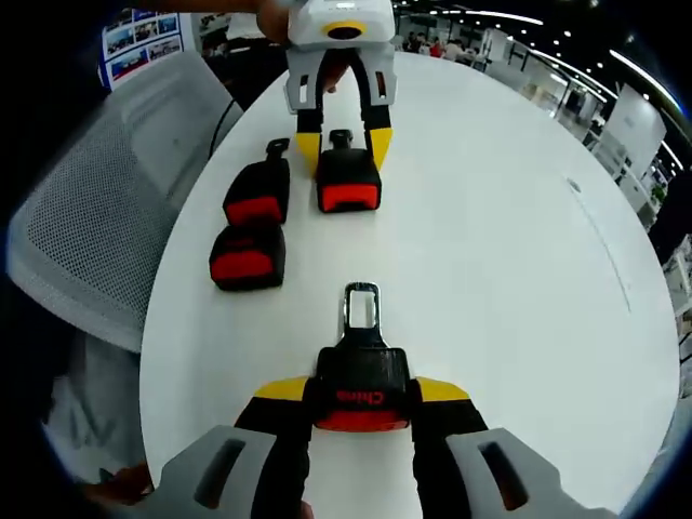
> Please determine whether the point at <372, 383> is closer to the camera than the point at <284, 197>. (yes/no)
yes
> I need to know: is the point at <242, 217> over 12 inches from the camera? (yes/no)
no
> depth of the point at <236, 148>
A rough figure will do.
It's roughly 10 inches from the lens.
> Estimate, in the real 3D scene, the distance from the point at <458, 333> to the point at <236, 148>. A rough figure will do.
roughly 13 inches
